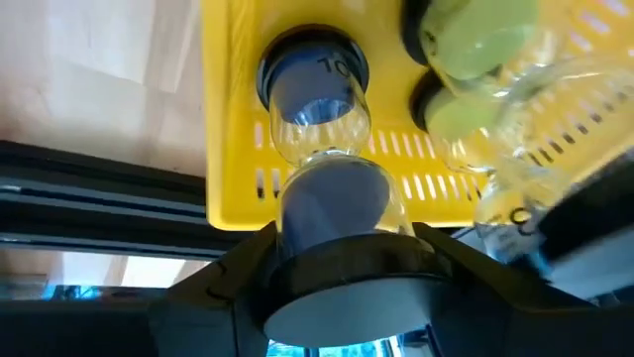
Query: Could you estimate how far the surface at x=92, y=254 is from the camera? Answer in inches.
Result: 9.1 inches
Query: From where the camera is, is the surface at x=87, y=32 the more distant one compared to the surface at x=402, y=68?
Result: nope
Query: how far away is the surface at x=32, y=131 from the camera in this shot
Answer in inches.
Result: 5.7 inches
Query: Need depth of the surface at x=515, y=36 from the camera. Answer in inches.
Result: 3.6 inches
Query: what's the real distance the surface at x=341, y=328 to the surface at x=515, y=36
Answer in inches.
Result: 3.7 inches
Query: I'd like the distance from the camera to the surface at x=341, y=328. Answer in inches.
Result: 3.0 inches
